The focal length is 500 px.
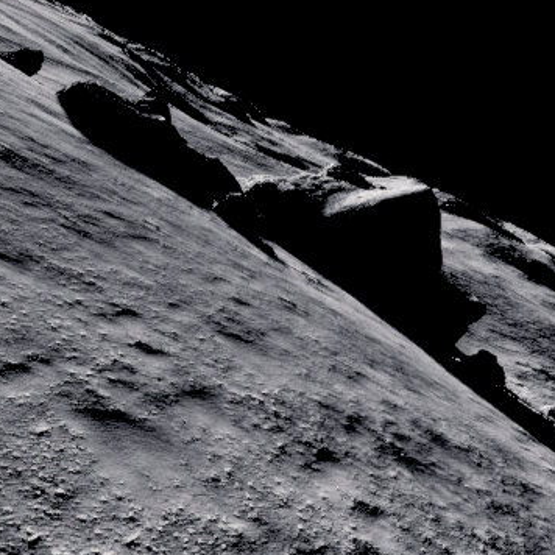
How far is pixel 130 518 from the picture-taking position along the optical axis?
16.6 ft

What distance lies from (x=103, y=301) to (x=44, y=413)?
3239 mm

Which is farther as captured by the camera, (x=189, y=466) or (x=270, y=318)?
(x=270, y=318)

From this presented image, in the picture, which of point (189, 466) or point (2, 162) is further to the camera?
point (2, 162)

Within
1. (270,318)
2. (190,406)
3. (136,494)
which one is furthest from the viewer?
(270,318)

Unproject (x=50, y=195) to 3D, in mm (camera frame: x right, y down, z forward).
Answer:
(-5546, -1987, 11758)

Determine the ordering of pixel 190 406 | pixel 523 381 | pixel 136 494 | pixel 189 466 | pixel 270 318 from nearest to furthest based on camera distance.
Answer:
1. pixel 136 494
2. pixel 189 466
3. pixel 190 406
4. pixel 270 318
5. pixel 523 381

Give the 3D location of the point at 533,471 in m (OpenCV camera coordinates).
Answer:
(6.24, 4.77, 12.75)

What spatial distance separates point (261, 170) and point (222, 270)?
198ft

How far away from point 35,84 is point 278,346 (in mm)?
20845

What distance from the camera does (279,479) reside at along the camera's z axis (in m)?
6.87

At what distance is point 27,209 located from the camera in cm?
1040

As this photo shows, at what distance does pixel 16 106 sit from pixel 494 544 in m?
18.9

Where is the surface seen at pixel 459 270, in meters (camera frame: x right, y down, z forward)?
(26.88, -1.02, 76.99)

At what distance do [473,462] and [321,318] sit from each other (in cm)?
526

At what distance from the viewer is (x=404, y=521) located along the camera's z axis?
7557mm

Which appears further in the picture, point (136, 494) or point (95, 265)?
point (95, 265)

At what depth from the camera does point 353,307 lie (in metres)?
18.6

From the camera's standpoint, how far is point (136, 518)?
5.09 meters

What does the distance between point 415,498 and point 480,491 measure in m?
2.24

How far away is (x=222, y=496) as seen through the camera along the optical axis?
19.7 ft

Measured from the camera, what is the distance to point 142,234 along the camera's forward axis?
12.6 metres

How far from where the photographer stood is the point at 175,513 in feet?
17.7
